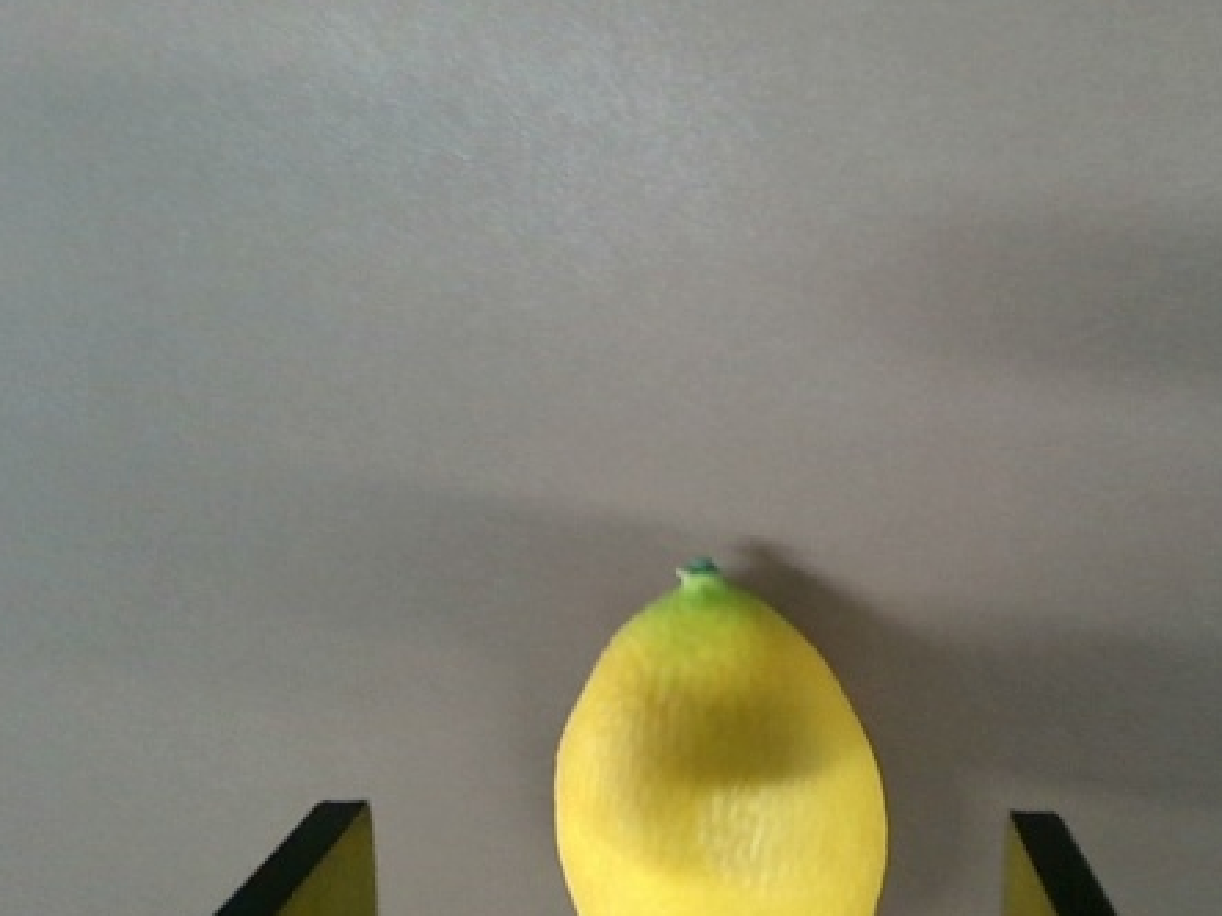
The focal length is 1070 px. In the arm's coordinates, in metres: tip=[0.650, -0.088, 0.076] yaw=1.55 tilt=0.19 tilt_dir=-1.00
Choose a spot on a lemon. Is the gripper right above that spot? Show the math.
Lemon: at (715, 776)
Going straight down, the gripper lands at: (719, 793)
Error right in the image ≈ 0.000 m
Error up in the image ≈ 0.002 m
Image right, in the arm's axes = (cos(yaw), sin(yaw)) = (cos(1.55), sin(1.55)) = (0.021, 1.000)
Image up, in the arm's axes = (-sin(yaw), cos(yaw)) = (-1.000, 0.021)
Move = error right × image right + error up × image up = 0.000 × (0.021, 1.000) + 0.002 × (-1.000, 0.021) = (-0.002, 0.000) m
Target = tip + move = (0.650, -0.088) + (-0.002, 0.000) = (0.648, -0.088) m
Length of the move = √((-0.002)² + 0.000²) = 0.002 m
Lined up (within 0.02 m)? 0.002 < 0.02, so yes
